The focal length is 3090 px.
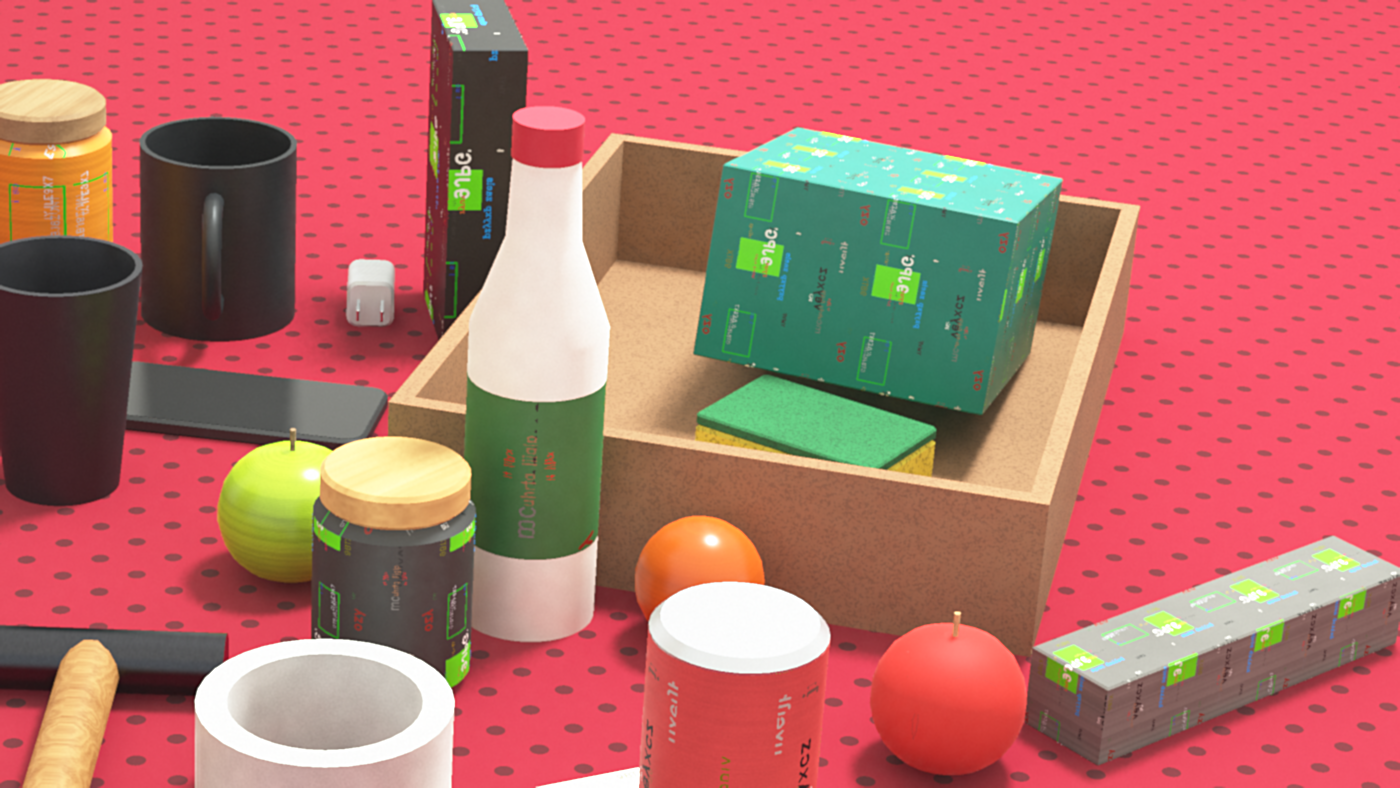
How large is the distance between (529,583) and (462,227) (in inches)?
12.57

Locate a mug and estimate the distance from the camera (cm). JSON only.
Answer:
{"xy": [218, 228], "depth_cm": 157.8}

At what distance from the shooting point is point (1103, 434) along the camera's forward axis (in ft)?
5.242

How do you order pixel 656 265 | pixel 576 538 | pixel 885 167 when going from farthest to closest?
pixel 656 265
pixel 885 167
pixel 576 538

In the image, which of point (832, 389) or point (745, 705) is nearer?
point (745, 705)

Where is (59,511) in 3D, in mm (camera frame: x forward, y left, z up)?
(1440, 298, -55)

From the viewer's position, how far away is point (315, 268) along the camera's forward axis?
1738 mm

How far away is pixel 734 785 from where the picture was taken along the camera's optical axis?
1113 mm

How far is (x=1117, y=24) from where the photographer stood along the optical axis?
2.283 metres

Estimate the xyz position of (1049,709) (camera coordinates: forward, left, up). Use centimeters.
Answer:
(130.0, -14.7, -13.3)

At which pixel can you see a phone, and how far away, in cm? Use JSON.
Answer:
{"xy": [250, 406], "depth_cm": 154.1}

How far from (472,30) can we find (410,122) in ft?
1.265

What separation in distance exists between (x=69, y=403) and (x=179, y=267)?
214 mm

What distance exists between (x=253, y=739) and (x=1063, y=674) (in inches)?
13.48

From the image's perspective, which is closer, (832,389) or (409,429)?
(409,429)

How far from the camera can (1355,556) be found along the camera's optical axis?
1399 mm

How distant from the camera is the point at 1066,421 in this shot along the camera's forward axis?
4.669 feet

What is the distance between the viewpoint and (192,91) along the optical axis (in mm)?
2007

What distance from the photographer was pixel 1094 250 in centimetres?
170.5
